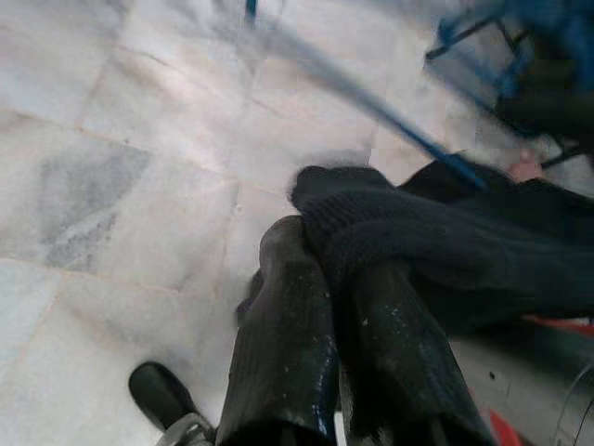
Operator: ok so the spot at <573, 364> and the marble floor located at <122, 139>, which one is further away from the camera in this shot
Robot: marble floor located at <122, 139>
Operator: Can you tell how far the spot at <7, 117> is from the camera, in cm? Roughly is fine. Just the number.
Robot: 60
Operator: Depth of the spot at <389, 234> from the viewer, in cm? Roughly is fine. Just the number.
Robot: 7
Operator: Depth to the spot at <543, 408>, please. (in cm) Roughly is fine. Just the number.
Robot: 24
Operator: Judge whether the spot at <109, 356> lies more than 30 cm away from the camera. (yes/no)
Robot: Yes.
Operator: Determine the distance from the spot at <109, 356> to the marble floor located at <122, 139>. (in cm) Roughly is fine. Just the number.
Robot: 37
